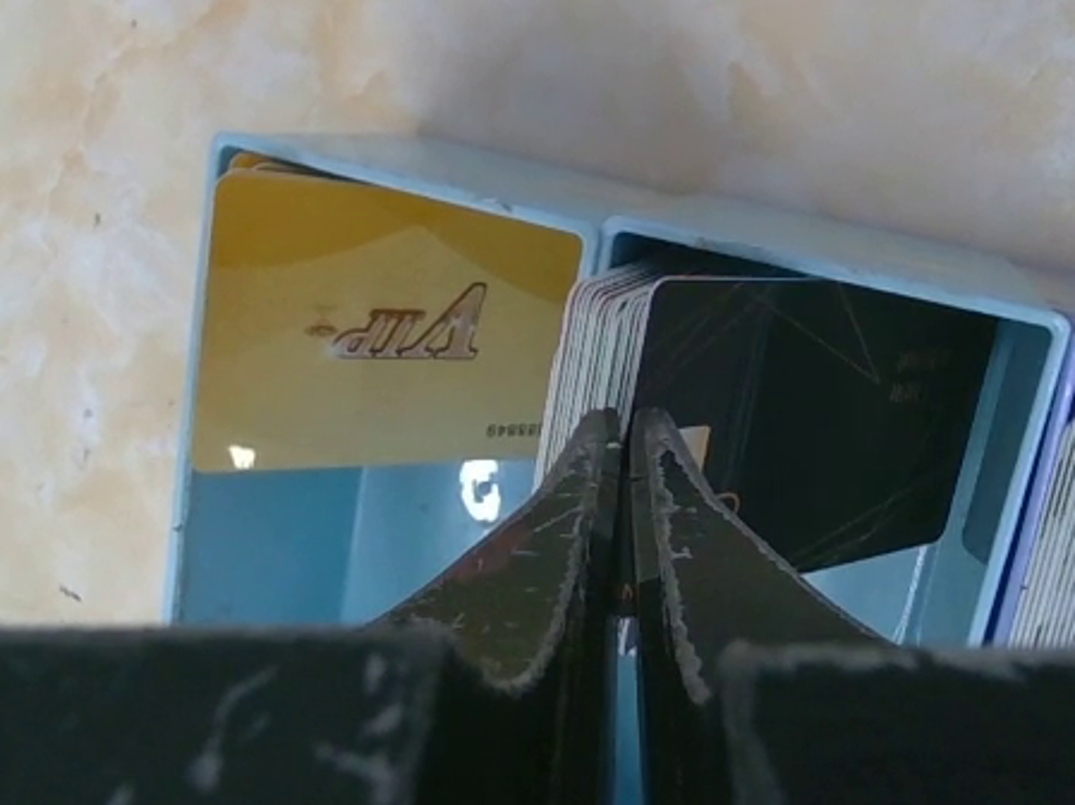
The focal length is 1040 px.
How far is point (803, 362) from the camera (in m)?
0.177
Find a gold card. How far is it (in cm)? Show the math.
Position in the image: (384, 295)
Opposite edges: (374, 462), (399, 193)
Apparent size = √((399 − 374)² + (462 − 193)²) = 270 px
True size ≈ 5.2 cm
Depth = focal length × true size / apparent size = 1040 × 5.2 / 270 = 20.0 cm
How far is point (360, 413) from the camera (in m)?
0.195
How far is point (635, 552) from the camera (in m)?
0.096
